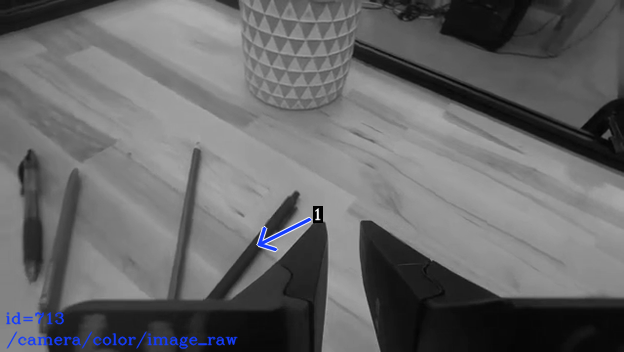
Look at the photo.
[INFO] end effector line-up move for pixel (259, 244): 2.2 inches to the left, then 3.4 inches down.
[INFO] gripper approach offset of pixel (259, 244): 5.0 inches.
